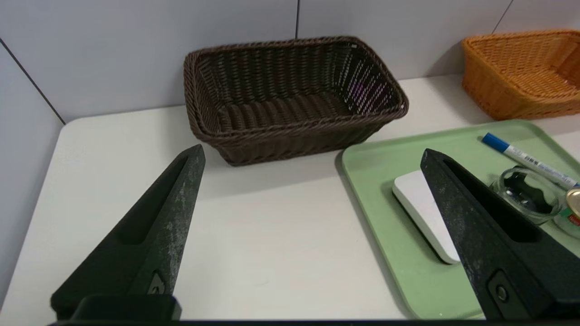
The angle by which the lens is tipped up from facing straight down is 40°.
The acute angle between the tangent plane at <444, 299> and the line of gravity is 90°.
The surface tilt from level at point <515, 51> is 79°.
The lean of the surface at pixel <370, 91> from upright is 14°.
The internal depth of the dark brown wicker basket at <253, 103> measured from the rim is 93 millimetres.
